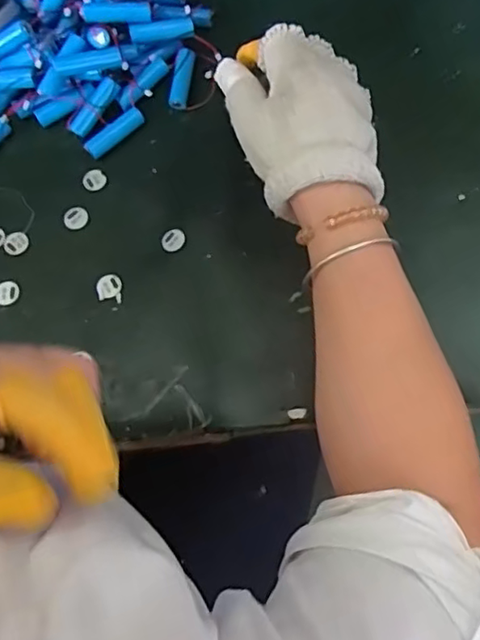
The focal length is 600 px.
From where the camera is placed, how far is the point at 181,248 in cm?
43.2

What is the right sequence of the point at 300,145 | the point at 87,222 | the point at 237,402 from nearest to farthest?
the point at 300,145 → the point at 237,402 → the point at 87,222

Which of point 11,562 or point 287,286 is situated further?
point 287,286

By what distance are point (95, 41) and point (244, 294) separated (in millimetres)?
218

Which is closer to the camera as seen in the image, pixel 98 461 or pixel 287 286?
pixel 98 461

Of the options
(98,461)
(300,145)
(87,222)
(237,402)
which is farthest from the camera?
(87,222)

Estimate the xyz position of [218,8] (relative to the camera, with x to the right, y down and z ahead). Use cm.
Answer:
(-1.6, -26.2, 48.0)

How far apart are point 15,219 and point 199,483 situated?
0.262m

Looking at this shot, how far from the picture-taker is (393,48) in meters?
0.466

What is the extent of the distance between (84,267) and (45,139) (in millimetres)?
109

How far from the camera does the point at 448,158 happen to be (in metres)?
0.441

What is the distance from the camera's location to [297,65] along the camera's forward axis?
36.0cm

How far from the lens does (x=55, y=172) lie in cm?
45.4

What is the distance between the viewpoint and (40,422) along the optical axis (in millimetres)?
231

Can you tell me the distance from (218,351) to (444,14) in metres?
0.343

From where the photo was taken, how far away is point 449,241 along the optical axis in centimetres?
42.2

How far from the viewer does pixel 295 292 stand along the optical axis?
1.382ft

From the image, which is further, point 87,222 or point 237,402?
point 87,222

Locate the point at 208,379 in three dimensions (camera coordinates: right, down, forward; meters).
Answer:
(-0.019, 0.037, 0.409)

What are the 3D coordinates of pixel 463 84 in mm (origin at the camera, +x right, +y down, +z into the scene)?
(185, -196, 462)

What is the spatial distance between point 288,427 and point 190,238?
15.0 cm

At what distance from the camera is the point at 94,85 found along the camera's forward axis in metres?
0.458

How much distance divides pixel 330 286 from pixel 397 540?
14.4 cm
